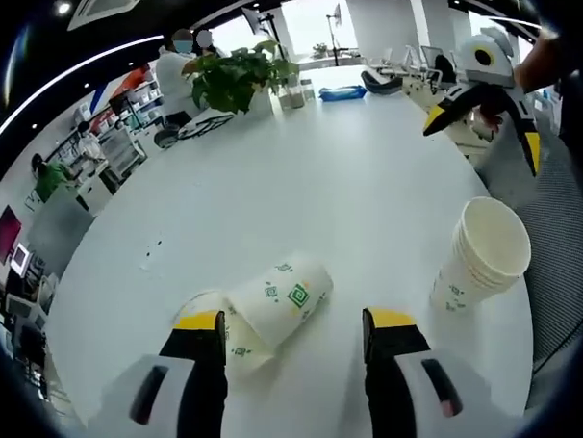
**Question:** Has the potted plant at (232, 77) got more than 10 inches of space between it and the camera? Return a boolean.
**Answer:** True

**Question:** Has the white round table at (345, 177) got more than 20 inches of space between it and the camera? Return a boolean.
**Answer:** False

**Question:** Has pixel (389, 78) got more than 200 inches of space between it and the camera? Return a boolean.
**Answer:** False

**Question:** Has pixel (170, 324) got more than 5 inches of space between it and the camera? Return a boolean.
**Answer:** True

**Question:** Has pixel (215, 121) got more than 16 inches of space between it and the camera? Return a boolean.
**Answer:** True

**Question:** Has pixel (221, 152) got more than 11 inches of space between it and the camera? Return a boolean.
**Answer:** True

